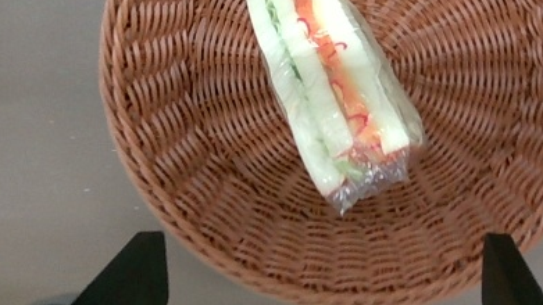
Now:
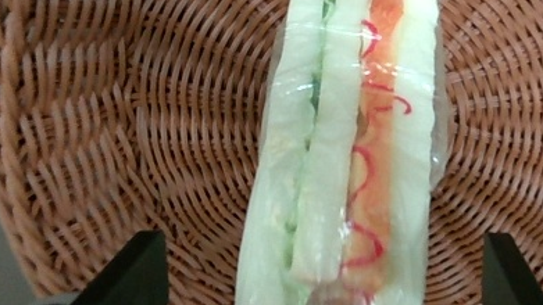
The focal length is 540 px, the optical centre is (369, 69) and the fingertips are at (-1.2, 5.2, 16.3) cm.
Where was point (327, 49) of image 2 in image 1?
[287, 46]
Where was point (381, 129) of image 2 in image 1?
[336, 64]
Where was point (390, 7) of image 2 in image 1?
[305, 2]
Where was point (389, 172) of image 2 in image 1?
[351, 81]
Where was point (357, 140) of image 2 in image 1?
[330, 79]
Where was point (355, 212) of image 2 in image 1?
[347, 111]
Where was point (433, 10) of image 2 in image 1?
out of view
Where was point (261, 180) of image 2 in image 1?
[295, 129]
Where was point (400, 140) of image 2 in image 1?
[348, 62]
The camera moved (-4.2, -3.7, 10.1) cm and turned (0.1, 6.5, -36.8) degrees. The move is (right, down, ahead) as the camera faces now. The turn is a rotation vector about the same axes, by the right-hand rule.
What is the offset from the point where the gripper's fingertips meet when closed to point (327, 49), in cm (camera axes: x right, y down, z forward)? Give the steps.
Match in image 1: (287, 46)
Lens distortion: small
Without the rotation = (287, 46) rotated by (-0.1, -6.5, 36.8) degrees = (258, -18)
Disparity in x = 258 − 327 = -69 px
Pixels from centre = 258 − 369 = -111 px
Depth = (focal length × move right − pixels from centre × move ahead) / disparity = (540 × (-4.2) − (-111) × 10.1) / (-69) = (-2268 − (-1121.1)) / (-69) = -1146.9 / (-69) = 16.6 cm
Right of the camera = (x − centre x) × depth / focal length = (327 − 369) × 16.6 / 540 = -1.3 cm
Down from the camera = (y − centre y) × depth / focal length = (49 − 69) × 16.6 / 540 = -0.6 cm
From the fingertips = (right, down, depth) − fingertips = (-1.3, -0.6, 16.6) − (-1.2, 5.2, 16.3) = (-0.1, -5.8, 0.3) cm
Between the fingers? no
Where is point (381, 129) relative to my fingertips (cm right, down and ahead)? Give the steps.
Match in image 1: (336, 64)
Lens distortion: small
Without the rotation = (336, 64) rotated by (-0.1, -6.5, 36.8) degrees = (287, 27)
Disparity in y = 27 − 129 = -102 px
Pixels from centre = 27 − 69 = -42 px
Depth = (focal length × move down − pixels from centre × move ahead) / disparity = (540 × (-3.7) − (-42) × 10.1) / (-102) = (-1998 − (-424.2)) / (-102) = -1573.8 / (-102) = 15.4 cm
Right of the camera = (x − centre x) × depth / focal length = (381 − 369) × 15.4 / 540 = 0.3 cm
Down from the camera = (y − centre y) × depth / focal length = (129 − 69) × 15.4 / 540 = 1.7 cm
From the fingertips = (right, down, depth) − fingertips = (0.3, 1.7, 15.4) − (-1.2, 5.2, 16.3) = (1.5, -3.5, -0.9) cm
Between the fingers? no
